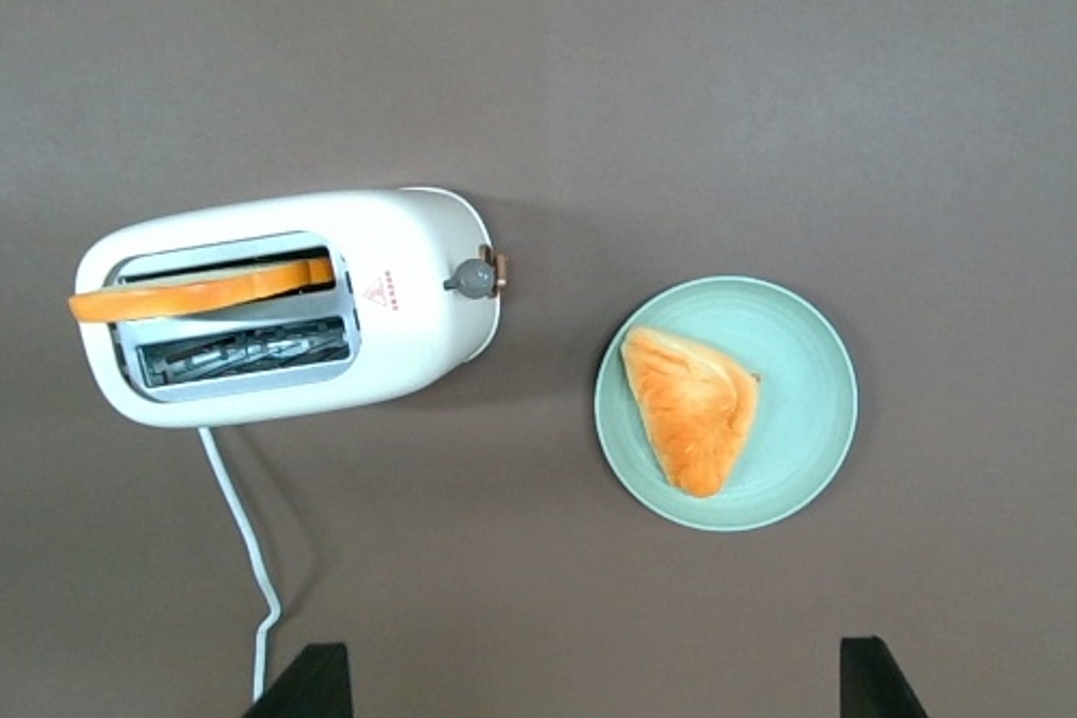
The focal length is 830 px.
If a lidar swept both from the same distance, which of the pale green plate @ (x=759, y=322) or the triangular pastry would it hit with fewer beams? Answer: The triangular pastry.
Of the two upright gridlines in a rule-of-thirds overlay, which one, left or right, is more distant from the toaster? Answer: Right.
Turning the image 90 degrees clockwise, in which half would the toaster land, bottom or top? Answer: Top.
Using clock directions with 12 straight ahead, is the pale green plate @ (x=759, y=322) nearer 3 o'clock or 9 o'clock for someone in front of the camera facing it? Answer: 9 o'clock.
If a short strip of tape had to go all the way around its width, which is it more likely to reach around, the triangular pastry or the pale green plate @ (x=759, y=322)? Answer: The triangular pastry.
